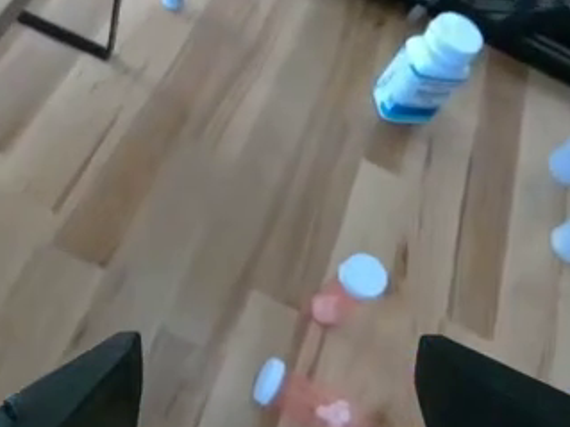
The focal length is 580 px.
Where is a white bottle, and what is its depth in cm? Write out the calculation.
Pixel: (426, 72)
Edges: (402, 50), (454, 90)
Size in the image = √((454 − 402)² + (90 − 50)²) = 66 px
Actual size ≈ 5.0 cm
Depth = focal length × actual size ÷ size in the image = 580 × 5.0 ÷ 66 = 43.9 cm
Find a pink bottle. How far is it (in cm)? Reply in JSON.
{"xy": [360, 284], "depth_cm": 32.8}
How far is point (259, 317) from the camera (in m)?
0.370
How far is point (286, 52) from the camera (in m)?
0.474
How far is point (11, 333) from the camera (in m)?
0.325
